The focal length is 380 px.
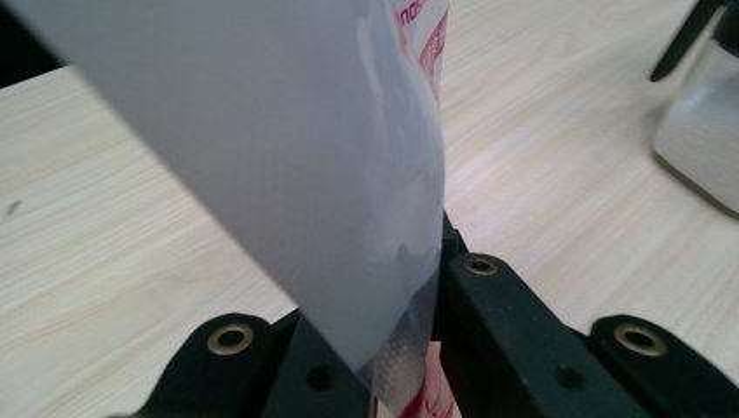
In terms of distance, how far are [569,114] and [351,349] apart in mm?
249

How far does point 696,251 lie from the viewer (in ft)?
0.570

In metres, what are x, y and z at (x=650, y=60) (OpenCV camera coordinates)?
(0.213, -0.113, 0.283)

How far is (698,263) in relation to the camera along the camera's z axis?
6.68 inches

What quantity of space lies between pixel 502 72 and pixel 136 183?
10.92 inches

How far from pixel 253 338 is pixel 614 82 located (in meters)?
0.306

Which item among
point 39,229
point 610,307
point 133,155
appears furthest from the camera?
point 133,155

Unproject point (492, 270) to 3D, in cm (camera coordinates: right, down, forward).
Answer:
(2.5, 1.2, 7.6)

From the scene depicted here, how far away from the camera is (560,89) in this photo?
0.886 ft

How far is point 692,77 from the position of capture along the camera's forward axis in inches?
7.30

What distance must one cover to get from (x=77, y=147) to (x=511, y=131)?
32.0 cm

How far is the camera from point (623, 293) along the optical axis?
0.164m

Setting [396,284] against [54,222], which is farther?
[54,222]

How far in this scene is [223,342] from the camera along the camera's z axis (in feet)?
0.203

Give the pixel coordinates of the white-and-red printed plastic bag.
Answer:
(288, 164)

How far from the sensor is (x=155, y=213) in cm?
23.0

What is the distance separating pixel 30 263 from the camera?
0.701 ft

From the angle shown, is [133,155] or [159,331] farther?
[133,155]
